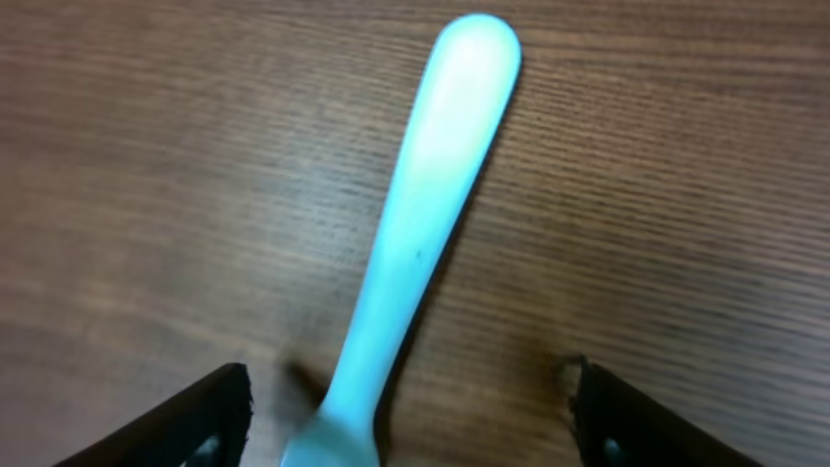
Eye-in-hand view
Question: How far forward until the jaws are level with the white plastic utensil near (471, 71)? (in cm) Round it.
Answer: 4

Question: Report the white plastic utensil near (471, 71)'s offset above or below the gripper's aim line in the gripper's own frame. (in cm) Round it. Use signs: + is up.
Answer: 6

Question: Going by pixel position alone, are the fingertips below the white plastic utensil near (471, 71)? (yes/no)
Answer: yes

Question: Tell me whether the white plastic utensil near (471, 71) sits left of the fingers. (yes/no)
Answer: no

